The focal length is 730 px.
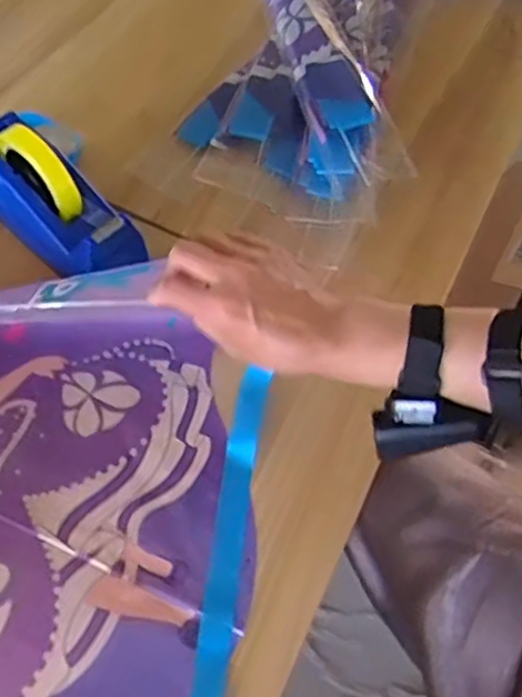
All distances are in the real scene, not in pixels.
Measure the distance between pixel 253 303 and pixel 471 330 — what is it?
145mm

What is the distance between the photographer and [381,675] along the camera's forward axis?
1088mm

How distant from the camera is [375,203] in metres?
0.744

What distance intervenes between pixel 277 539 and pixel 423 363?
379mm

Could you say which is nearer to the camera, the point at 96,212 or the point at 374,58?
the point at 96,212

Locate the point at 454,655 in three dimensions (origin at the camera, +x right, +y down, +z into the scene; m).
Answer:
(0.153, 0.240, 0.605)

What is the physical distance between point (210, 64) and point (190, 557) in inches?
23.53

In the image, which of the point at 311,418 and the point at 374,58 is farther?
the point at 374,58

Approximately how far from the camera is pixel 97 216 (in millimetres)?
664

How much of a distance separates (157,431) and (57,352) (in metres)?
0.130

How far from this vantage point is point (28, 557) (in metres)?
0.603

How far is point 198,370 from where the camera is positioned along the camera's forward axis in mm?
702

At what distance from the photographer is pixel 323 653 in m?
1.103

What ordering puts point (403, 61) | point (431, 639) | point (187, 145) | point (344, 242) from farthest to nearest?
point (403, 61)
point (187, 145)
point (344, 242)
point (431, 639)

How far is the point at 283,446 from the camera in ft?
2.572

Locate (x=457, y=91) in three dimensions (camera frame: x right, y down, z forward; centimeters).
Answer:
(28.5, -37.4, 102.5)

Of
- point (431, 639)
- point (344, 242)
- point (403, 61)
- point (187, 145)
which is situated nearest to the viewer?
point (431, 639)

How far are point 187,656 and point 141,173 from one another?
53.1cm

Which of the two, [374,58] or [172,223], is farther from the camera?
[374,58]

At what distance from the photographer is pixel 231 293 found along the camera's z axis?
489 millimetres

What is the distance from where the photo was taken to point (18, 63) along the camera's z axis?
3.436 ft

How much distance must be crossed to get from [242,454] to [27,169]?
0.335 m

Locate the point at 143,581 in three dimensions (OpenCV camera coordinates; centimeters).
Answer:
(-9.3, 18.2, 60.3)
